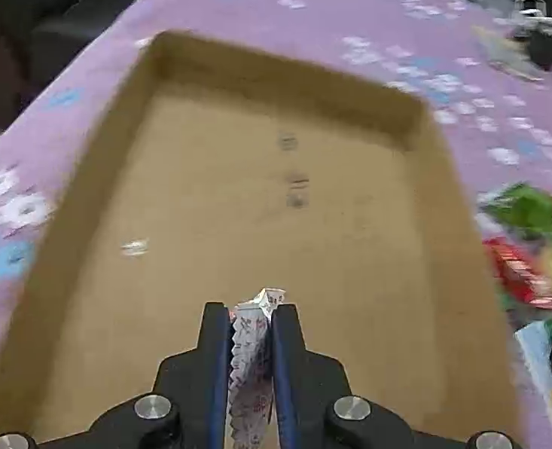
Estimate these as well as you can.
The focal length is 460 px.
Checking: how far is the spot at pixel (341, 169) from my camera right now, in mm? Around 298 mm.
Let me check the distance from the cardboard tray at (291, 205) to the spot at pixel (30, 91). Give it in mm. Around 1192 mm.
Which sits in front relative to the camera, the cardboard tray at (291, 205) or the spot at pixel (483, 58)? The cardboard tray at (291, 205).
